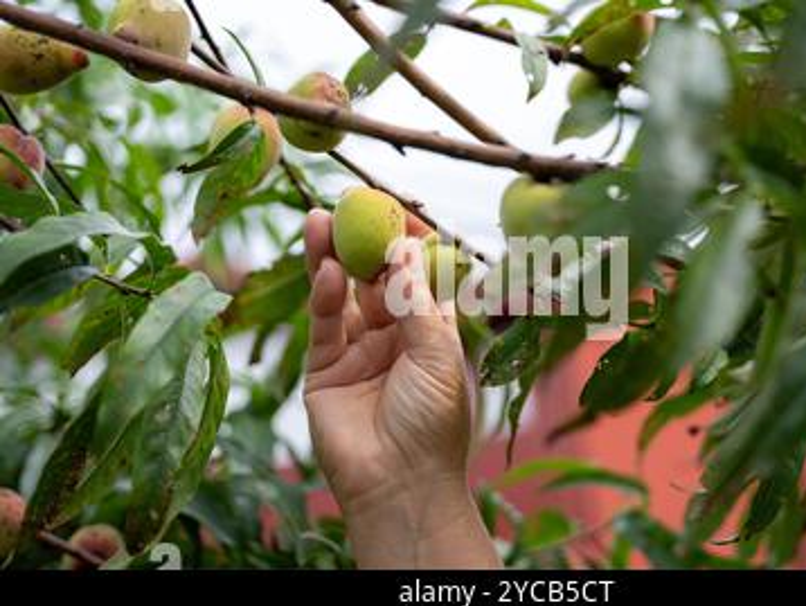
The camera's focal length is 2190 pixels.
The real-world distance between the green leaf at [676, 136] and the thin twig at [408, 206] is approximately 14 in.
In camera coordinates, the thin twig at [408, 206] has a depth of 42 in.
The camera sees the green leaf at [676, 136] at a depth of 28 in.
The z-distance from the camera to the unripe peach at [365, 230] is 41 in.
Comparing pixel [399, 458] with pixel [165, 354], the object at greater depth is pixel [399, 458].
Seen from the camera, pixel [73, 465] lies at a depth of 39 in.
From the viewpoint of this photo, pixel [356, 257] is 42 in away.
